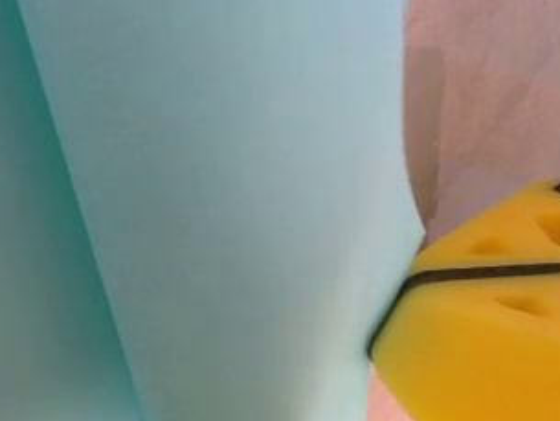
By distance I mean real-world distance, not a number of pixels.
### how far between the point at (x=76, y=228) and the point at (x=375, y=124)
The vector from the point at (x=76, y=228) to the point at (x=375, y=124) has a length of 0.049 m.

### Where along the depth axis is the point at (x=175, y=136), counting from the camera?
The photo places the point at (x=175, y=136) at a depth of 0.077 m.

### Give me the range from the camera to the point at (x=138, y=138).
The z-distance from the camera to the point at (x=138, y=138) is 0.074 m.

